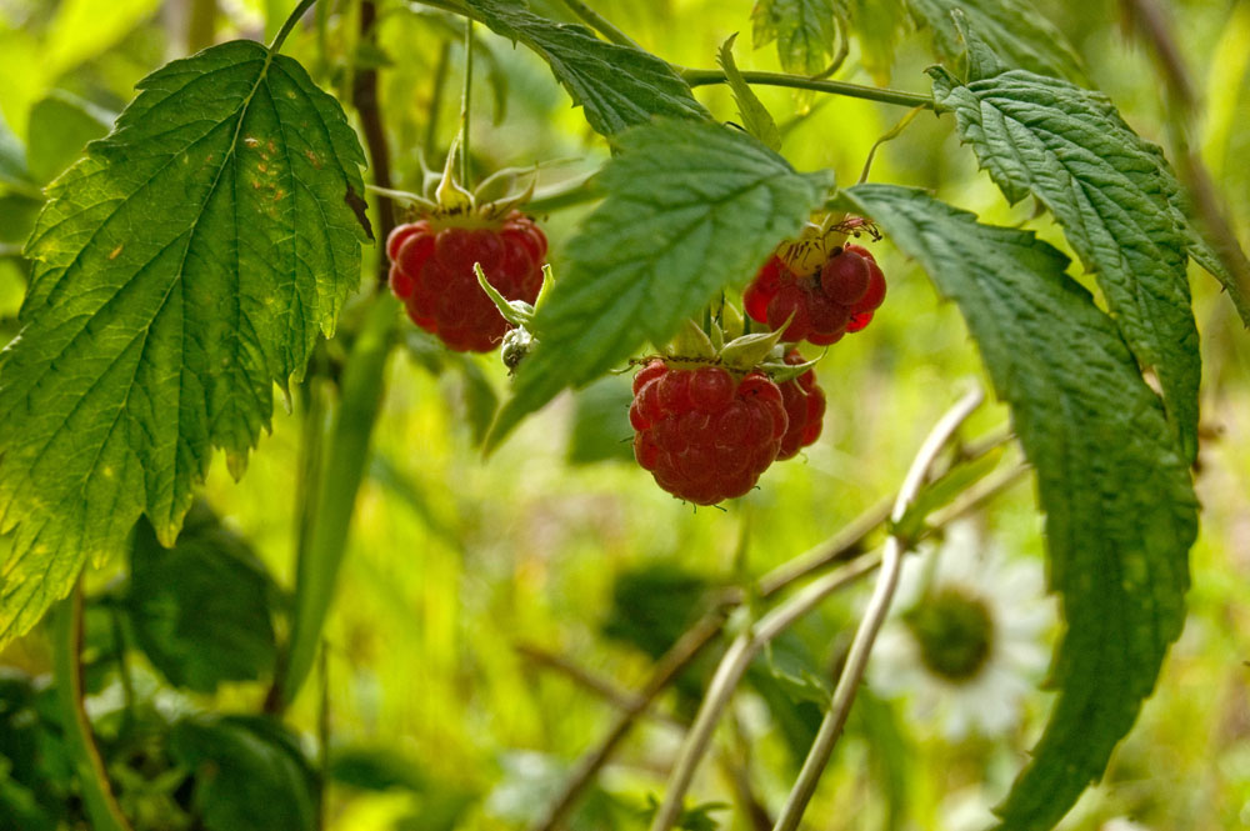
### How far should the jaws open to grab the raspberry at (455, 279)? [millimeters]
roughly 16 millimeters

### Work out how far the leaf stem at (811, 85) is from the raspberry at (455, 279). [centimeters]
About 5 centimeters, straight-line.

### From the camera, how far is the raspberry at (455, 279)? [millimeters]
That's 203 millimeters.

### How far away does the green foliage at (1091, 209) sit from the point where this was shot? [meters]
Somewhere near 0.17 meters.

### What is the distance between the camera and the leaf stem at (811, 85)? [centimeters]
18 centimeters or so.

